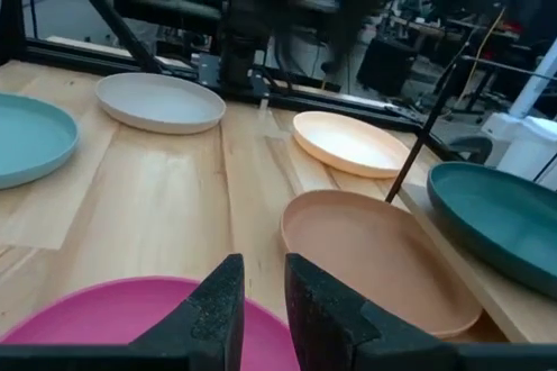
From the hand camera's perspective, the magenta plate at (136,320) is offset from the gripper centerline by 10.0 centimetres down.
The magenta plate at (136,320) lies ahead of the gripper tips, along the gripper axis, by 10.2 centimetres.
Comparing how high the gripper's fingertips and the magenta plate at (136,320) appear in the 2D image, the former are higher.
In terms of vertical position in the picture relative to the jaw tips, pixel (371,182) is further up.
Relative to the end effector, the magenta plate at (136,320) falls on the left.
